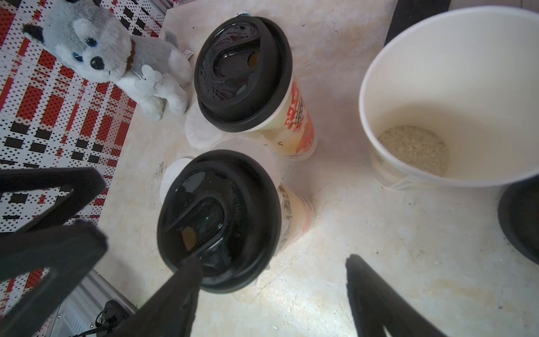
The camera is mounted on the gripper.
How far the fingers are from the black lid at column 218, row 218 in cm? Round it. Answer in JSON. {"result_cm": 5}
